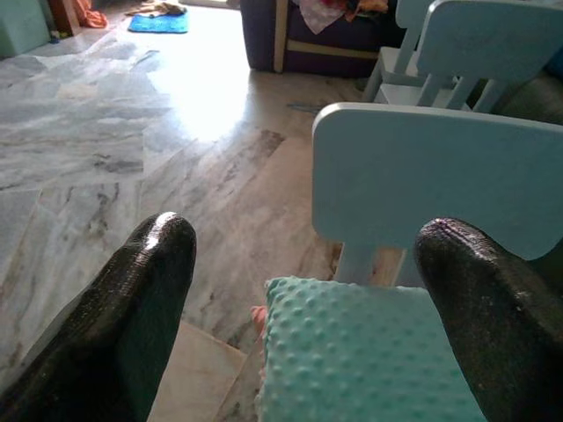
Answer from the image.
From where this photo was taken, how far away is the point at (64, 192) (cm)?
120.9
How far away from the viewer does the pillow near (369, 356) sit (cm)?
40.1
Is the point at (244, 336) nearer the camera than the point at (257, 220), or is it the reverse?
point at (244, 336)
